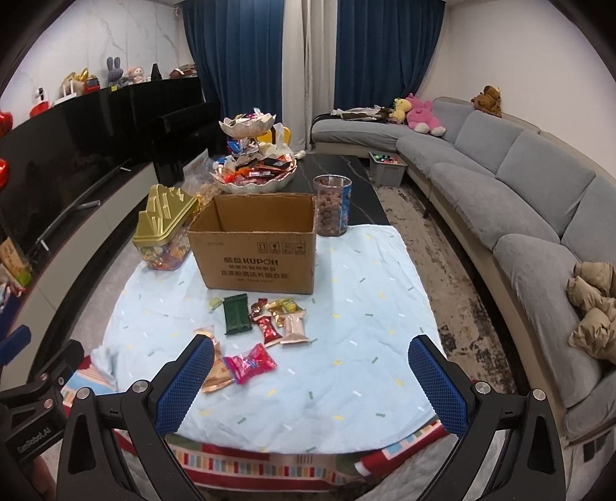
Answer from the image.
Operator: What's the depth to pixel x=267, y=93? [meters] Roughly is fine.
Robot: ~2.07 m.
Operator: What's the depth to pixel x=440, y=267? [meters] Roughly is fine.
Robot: ~1.10 m.
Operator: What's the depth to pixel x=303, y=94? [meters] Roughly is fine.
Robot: ~2.10 m.
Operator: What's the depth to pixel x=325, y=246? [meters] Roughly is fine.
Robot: ~0.58 m.
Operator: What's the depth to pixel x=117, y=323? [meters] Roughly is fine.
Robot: ~0.39 m.
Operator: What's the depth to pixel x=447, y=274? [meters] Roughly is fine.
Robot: ~1.06 m.
